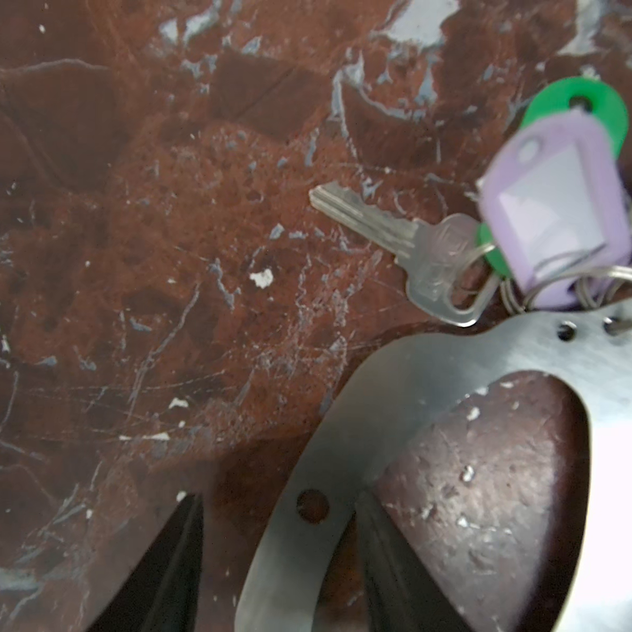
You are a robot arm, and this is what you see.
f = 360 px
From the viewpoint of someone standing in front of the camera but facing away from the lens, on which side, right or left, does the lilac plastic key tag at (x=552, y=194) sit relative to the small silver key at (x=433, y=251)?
right
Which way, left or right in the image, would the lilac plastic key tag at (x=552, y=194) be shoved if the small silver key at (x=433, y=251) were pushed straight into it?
right
